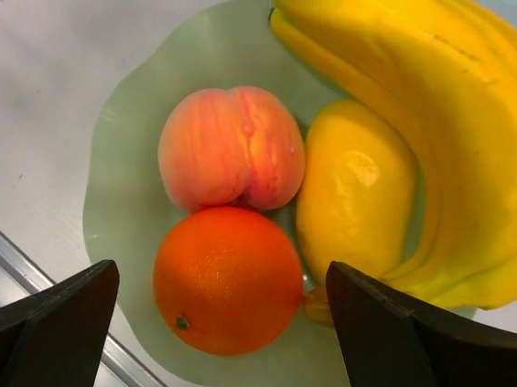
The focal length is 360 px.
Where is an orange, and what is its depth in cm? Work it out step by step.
Location: (229, 281)
Edge pixels: (154, 280), (302, 280)
Span in pixels = 302 - 154 = 148 px
True span ≈ 7.1 cm
Distance = focal length · true span / span in pixels = 360 · 7.1 / 148 = 17.3 cm
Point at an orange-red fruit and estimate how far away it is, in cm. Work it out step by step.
Location: (231, 144)
Edge pixels: (229, 90), (232, 203)
Span in pixels = √((232 - 229)² + (203 - 90)²) = 113 px
True span ≈ 5.7 cm
Distance = focal length · true span / span in pixels = 360 · 5.7 / 113 = 18.2 cm
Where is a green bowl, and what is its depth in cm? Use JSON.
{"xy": [225, 48], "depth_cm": 20.6}
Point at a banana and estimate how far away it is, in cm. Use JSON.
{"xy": [430, 64], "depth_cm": 13.1}
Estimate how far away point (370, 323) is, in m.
0.102
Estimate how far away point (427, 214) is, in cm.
16.4
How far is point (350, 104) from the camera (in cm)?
18.9
